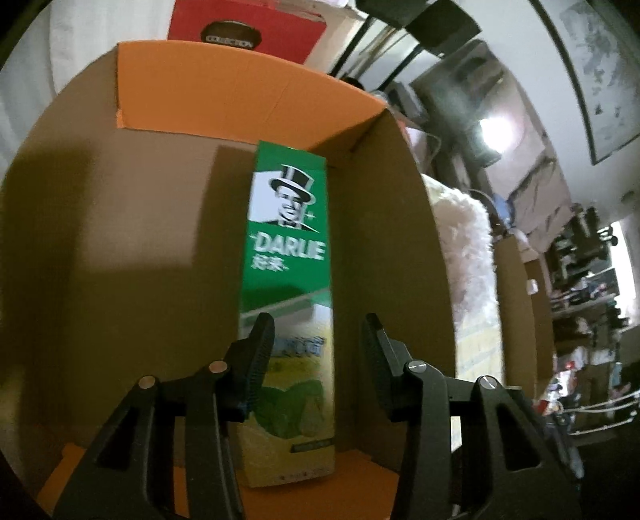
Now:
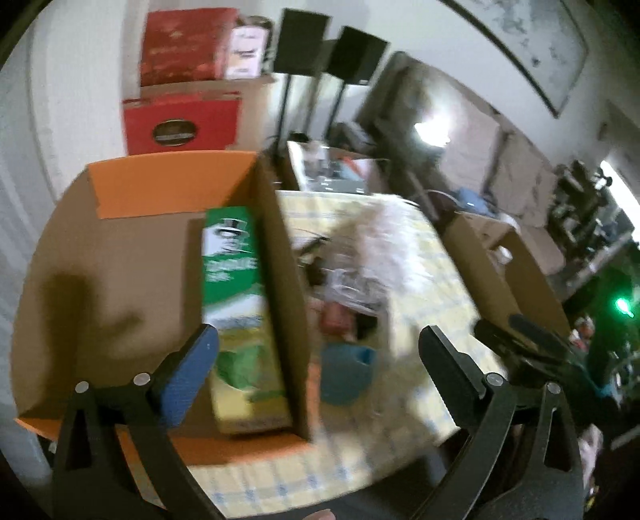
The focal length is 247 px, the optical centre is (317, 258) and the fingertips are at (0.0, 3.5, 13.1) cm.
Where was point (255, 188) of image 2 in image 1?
[369, 142]
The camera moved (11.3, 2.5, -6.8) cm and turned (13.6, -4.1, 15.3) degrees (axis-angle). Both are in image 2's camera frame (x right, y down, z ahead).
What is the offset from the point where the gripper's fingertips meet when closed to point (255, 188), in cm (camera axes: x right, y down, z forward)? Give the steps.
Match in image 1: (369, 142)
Lens distortion: small
Without the rotation = (369, 142) rotated by (-13.6, 4.1, -15.3) degrees = (360, 195)
Parallax in x = 360 − 255 = 105 px
Pixels from centre = 360 − 317 = 43 px
Depth = (focal length × move right − pixels from centre × move ahead) / parallax = (247 × 11.3 − 43 × (-6.8)) / 105 = (2791.1 − (-292.4)) / 105 = 3083.5 / 105 = 29.4 cm
Right of the camera ≈ -7.8 cm
Down from the camera ≈ -8.7 cm
Offset = (right, down, depth) − fingertips = (-7.8, -8.7, 29.4) − (0.0, 3.5, 13.1) = (-7.8, -12.2, 16.3) cm
Between the fingers? no
